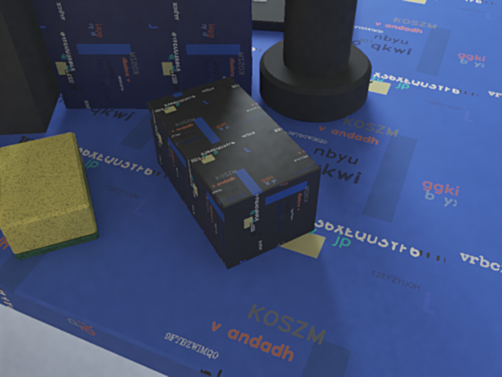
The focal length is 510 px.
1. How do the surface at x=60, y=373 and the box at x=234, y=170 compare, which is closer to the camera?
box at x=234, y=170
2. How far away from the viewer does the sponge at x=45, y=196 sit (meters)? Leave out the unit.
0.340
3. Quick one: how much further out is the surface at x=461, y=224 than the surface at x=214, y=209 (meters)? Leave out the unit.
0.051
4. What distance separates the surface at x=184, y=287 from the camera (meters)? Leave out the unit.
0.328
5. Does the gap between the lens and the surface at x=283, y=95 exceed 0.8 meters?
no
